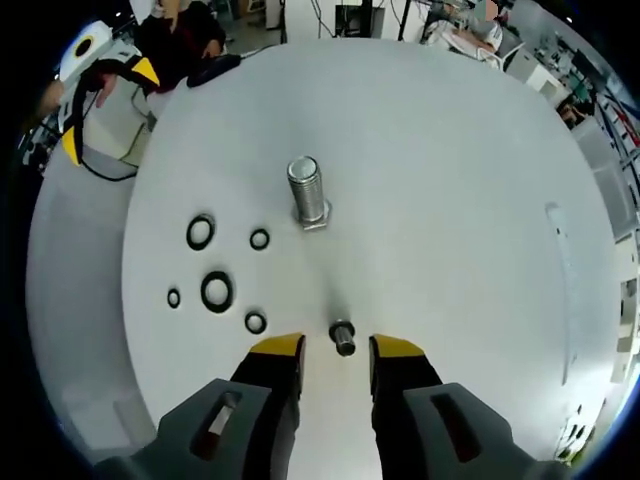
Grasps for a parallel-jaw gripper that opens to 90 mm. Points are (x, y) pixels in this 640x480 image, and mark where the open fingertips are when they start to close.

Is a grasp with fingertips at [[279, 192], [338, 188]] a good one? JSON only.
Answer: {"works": true}

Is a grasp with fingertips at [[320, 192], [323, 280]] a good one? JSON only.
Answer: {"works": false, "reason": "finger_hits_object"}

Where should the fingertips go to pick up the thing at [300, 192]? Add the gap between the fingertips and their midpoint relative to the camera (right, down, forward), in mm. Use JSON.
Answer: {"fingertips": [[278, 199], [337, 189]], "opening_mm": 41, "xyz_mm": [-14, -33, 141]}

